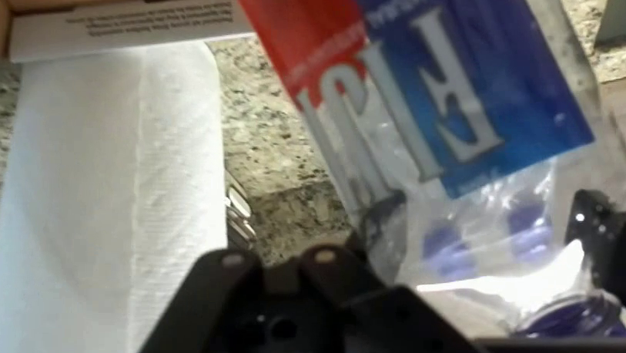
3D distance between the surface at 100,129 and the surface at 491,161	11.0 in
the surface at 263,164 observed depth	23.5 in
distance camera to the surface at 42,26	14.7 in
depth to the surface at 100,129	13.7 in
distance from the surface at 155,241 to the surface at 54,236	2.0 in
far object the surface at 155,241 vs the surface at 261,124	The surface at 261,124
